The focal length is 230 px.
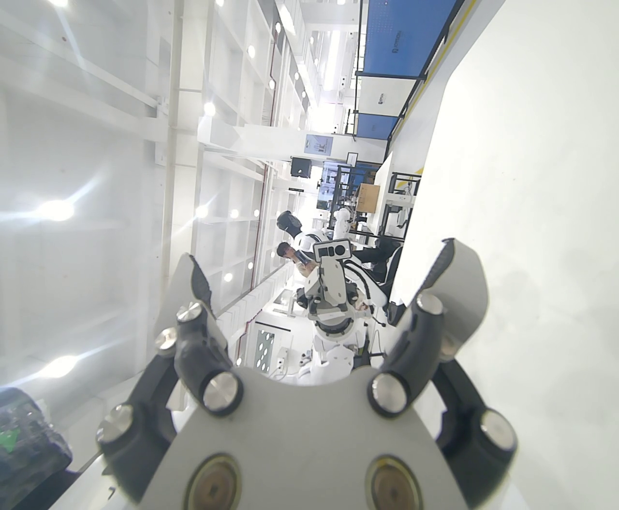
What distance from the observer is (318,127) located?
6649 mm

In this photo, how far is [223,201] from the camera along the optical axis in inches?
215.70

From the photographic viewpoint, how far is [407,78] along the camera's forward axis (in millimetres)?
3004

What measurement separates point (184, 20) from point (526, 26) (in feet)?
19.844

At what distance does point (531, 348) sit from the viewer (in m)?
0.198

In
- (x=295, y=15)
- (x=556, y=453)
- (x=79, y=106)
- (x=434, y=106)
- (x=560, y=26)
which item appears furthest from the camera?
(x=295, y=15)

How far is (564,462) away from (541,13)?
453mm

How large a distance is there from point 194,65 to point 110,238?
353.7 centimetres

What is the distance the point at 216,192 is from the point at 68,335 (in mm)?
3589

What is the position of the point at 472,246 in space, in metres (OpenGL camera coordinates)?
(0.233, -0.004, -0.320)

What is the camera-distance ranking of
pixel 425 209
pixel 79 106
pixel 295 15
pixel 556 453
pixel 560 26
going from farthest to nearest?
pixel 295 15 > pixel 79 106 > pixel 425 209 > pixel 560 26 > pixel 556 453

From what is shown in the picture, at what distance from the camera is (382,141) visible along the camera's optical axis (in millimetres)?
4660

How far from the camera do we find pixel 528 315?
20.8cm

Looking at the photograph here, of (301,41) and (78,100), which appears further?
(301,41)

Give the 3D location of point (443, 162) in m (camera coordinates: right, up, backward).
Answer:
(0.286, 0.178, -0.481)

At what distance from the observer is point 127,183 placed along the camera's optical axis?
11.562 ft

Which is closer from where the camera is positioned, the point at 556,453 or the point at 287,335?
the point at 556,453

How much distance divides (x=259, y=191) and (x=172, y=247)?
301.4 cm

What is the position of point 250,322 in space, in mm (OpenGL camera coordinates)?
(-1814, -2314, -6304)

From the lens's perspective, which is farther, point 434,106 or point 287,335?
point 287,335

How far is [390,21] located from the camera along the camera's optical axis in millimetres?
2310

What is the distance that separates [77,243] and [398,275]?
433.8cm

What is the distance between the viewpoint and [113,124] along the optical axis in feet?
10.166
